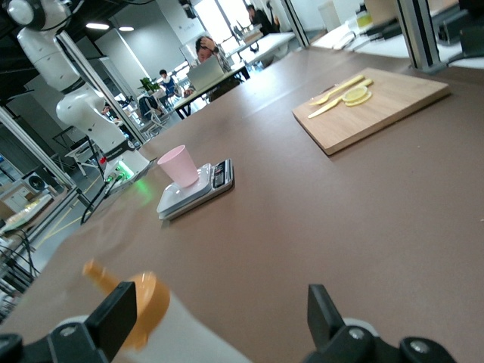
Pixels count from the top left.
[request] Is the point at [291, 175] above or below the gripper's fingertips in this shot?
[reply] In the shot, the point at [291, 175] is above the gripper's fingertips.
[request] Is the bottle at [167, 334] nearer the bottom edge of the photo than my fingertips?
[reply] Yes.
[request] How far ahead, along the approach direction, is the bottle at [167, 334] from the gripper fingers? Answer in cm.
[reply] Close to 4.3 cm.
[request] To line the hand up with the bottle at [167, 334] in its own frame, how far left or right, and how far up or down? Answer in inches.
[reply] It's 1.8 in left and 2.2 in down.
